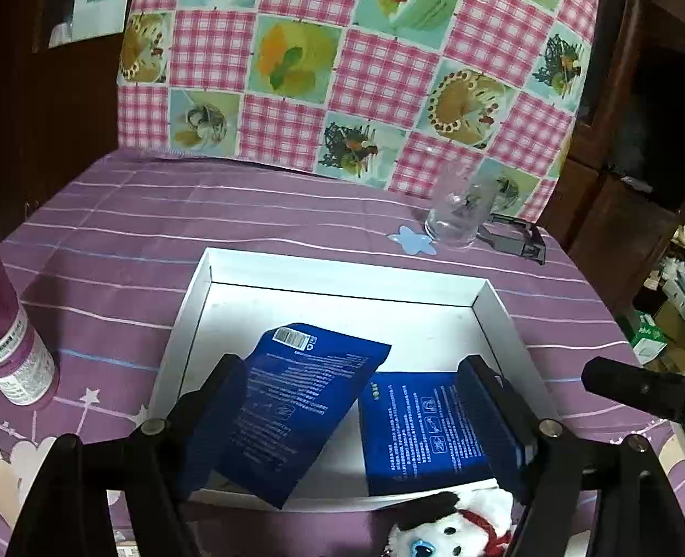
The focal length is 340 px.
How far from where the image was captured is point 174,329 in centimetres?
20.0

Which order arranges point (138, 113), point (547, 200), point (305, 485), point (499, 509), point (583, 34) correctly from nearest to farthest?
point (499, 509) → point (305, 485) → point (583, 34) → point (138, 113) → point (547, 200)

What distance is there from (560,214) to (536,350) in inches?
15.50

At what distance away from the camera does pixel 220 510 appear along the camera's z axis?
0.502ft

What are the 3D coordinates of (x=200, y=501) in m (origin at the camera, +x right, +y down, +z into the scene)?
(-0.084, 0.132, 0.153)

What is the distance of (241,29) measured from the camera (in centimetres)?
34.8

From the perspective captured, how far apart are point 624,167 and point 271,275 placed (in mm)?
662

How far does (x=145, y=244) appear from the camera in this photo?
0.323 metres

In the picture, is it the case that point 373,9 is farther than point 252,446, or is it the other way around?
point 373,9

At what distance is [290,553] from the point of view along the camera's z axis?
14.1 centimetres

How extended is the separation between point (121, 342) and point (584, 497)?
397 mm

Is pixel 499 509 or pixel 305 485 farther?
pixel 305 485

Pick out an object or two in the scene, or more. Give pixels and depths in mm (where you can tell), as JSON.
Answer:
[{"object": "white box", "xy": [344, 272], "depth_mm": 297}, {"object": "black clip", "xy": [519, 236], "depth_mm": 482}, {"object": "white plush dog", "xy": [453, 532], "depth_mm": 131}, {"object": "clear glass", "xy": [459, 220]}, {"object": "patterned board", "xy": [355, 39], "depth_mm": 352}]

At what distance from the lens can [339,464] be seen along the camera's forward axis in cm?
19.0

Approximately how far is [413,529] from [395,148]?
0.475 metres

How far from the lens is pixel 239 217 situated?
393mm

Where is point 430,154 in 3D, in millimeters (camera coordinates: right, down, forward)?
(135, -189, 477)

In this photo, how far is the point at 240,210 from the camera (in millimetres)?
407
